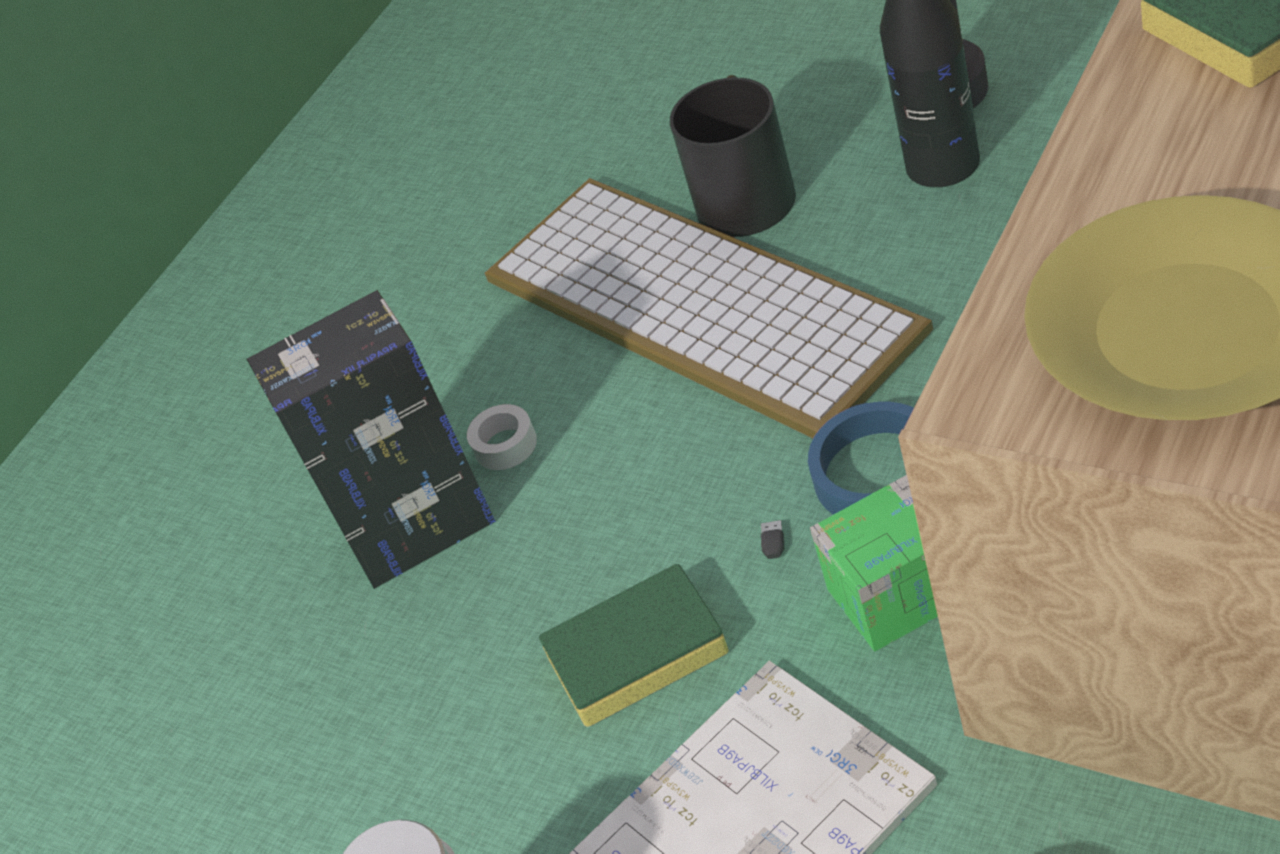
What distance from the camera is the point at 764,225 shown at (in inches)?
61.04

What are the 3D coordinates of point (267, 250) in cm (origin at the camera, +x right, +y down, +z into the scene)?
(-32.6, -15.5, 169.7)

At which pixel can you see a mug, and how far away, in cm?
(738, 168), 150.5 cm

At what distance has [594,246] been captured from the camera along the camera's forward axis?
157.1 centimetres

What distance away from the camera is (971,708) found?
116.5 centimetres

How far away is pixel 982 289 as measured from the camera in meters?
1.05

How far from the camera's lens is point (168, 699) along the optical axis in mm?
1372

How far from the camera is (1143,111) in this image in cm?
112.0

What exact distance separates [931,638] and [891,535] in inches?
3.02

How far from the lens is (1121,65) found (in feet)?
3.78

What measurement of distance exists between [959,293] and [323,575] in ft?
1.69

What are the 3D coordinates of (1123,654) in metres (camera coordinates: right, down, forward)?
(0.262, 0.123, 1.051)

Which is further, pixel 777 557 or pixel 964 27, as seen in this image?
pixel 964 27

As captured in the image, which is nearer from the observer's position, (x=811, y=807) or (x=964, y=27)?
(x=811, y=807)

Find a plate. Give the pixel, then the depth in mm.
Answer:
(1164,308), 1007 mm

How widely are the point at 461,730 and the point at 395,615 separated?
4.75 inches

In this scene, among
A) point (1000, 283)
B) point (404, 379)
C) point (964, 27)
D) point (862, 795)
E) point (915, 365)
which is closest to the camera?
point (1000, 283)

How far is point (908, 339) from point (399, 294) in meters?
0.45

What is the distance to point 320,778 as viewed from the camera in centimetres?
129.2
